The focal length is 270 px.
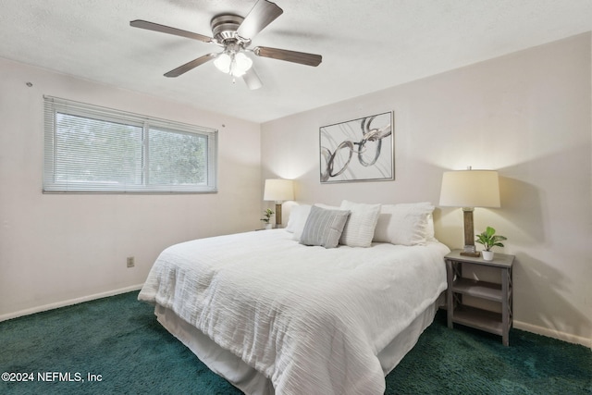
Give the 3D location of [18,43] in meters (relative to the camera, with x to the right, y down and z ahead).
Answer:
(-2.16, -1.19, 2.14)

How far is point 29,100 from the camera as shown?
2.50 meters

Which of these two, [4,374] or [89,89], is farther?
[89,89]

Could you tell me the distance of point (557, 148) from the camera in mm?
2096

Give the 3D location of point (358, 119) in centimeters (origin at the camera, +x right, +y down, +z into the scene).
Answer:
(74, -92, 324)

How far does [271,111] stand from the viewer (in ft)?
12.6

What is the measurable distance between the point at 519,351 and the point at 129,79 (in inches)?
159

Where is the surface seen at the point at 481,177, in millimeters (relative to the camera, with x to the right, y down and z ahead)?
(1441, -158, 2135)

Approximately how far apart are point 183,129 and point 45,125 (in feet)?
4.43

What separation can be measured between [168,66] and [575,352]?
12.7 feet

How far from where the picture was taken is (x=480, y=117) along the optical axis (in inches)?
95.9

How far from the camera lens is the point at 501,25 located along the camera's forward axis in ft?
6.25

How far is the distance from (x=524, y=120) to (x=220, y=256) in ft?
8.61

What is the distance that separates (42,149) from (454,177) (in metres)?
3.67

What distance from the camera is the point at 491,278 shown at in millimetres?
2355

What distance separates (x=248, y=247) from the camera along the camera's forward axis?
227cm

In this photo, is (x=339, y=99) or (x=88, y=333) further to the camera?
(x=339, y=99)

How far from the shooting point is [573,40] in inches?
80.3

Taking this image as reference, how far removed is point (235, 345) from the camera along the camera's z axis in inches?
58.4

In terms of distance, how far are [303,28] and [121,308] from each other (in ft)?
9.56

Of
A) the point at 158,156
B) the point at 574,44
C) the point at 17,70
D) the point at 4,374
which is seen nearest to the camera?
the point at 4,374

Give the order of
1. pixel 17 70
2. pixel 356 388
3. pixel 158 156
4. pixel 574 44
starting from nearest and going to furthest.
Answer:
1. pixel 356 388
2. pixel 574 44
3. pixel 17 70
4. pixel 158 156

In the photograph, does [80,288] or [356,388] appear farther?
[80,288]
